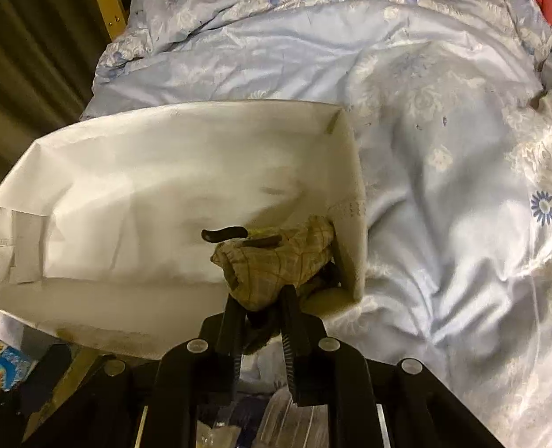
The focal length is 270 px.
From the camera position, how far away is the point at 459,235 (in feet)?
0.525

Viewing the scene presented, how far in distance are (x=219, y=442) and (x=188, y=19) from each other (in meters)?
0.545

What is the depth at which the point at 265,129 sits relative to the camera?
7.42 inches

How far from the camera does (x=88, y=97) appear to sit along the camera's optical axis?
1.038 metres

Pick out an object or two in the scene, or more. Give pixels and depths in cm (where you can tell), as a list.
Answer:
- blue cartoon box [0, 368]
- white fabric bag [141, 187]: 22.6 cm
- crumpled blue floral duvet [442, 139]: 19.0 cm

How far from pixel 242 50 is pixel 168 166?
27.6 centimetres

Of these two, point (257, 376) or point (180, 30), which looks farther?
point (180, 30)

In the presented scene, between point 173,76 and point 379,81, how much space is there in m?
0.321

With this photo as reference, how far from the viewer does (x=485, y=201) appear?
0.521ft

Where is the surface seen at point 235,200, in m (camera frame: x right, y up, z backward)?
(-0.033, 0.020, -0.221)

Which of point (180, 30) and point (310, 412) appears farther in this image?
point (180, 30)

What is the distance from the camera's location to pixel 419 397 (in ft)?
0.182

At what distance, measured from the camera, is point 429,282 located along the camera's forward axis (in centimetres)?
17.1

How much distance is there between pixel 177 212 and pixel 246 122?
9.9 cm

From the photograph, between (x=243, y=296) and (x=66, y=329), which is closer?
(x=243, y=296)

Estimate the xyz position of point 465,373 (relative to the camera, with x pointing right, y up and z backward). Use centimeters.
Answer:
(13.2, -10.2, -13.1)

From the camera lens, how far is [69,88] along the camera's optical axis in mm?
897

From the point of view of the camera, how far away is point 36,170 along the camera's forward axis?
0.575ft
